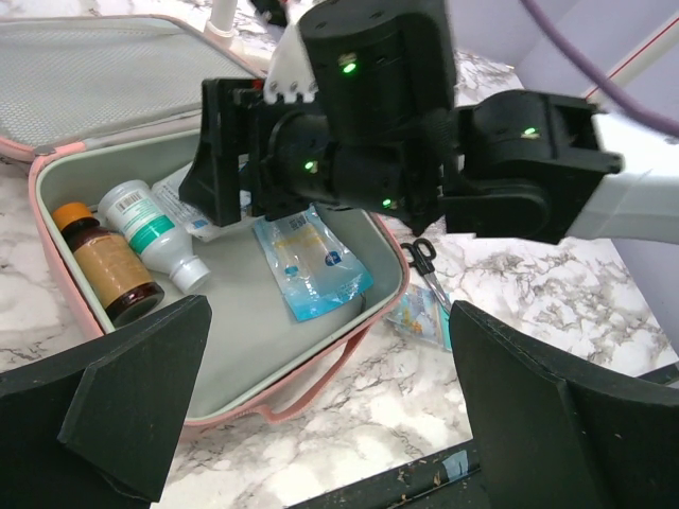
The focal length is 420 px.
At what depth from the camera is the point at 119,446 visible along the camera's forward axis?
0.302 feet

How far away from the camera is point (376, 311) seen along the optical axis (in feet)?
1.189

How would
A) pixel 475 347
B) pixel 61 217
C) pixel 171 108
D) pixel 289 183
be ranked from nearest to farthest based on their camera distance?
pixel 475 347 < pixel 289 183 < pixel 61 217 < pixel 171 108

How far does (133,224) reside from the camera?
1.089 ft

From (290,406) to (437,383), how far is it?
179mm

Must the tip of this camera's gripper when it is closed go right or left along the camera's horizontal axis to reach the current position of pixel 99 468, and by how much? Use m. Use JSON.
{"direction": "left", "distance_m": 0.044}

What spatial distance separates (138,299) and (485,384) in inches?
10.71

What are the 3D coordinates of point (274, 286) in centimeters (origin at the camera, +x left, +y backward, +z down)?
(6.6, -40.6, 2.7)

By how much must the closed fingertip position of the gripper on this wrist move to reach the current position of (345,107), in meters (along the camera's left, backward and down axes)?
(-0.008, -0.055, -0.094)

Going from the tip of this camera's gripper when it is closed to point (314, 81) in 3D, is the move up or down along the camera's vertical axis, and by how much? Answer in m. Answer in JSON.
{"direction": "up", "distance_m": 0.107}

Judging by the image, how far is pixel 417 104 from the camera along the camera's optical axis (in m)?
0.204

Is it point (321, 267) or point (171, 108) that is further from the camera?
point (321, 267)

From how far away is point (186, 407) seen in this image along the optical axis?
13.0cm

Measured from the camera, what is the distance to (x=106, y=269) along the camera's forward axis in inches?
11.90

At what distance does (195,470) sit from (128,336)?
26.0 cm

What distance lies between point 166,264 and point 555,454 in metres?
0.328

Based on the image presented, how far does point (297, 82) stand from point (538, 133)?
0.487 feet

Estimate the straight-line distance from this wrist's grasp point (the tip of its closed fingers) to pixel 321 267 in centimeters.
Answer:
27.0

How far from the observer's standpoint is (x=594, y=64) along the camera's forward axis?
84.1 centimetres

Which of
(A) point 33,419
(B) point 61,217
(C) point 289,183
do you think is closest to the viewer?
(A) point 33,419

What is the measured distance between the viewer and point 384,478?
38.1cm

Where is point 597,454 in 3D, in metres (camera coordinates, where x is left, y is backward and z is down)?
(-0.038, -0.062, 0.029)

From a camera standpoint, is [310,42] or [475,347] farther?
[310,42]

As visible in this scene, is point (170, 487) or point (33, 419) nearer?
point (33, 419)

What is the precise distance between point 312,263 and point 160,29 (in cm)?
32.2

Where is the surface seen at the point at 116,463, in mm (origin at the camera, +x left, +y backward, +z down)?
(50, -91, 45)

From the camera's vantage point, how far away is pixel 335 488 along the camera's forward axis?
355 mm
